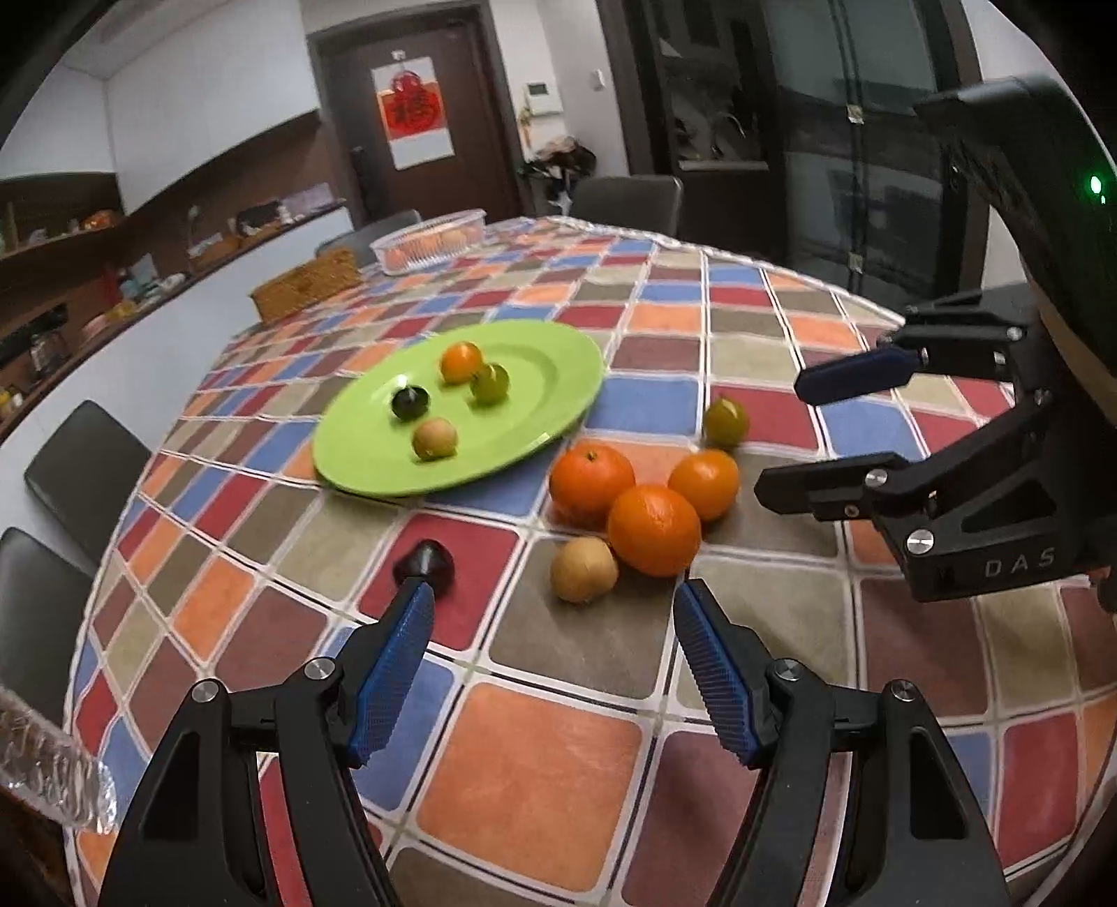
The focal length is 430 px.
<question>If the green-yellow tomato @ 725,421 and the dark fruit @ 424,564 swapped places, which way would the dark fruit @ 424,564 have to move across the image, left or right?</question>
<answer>right</answer>
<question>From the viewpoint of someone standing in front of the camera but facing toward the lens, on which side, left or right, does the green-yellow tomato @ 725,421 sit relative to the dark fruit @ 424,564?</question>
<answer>left</answer>
